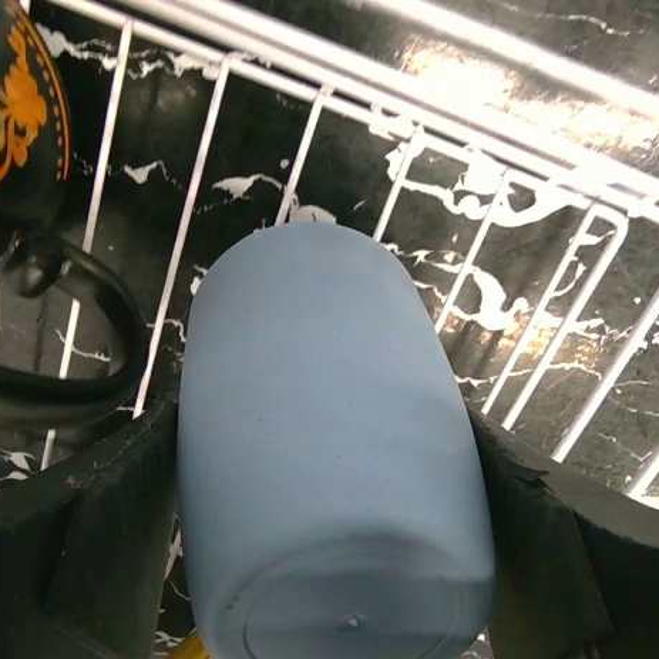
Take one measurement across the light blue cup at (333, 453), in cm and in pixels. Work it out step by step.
Actual span ≈ 6.0 cm
Endpoints: (178, 468), (472, 441)
Span in pixels = √((472 − 178)² + (468 − 441)²) = 295 px
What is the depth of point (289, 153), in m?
0.19
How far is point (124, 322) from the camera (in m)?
0.17
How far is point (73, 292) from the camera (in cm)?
17.2
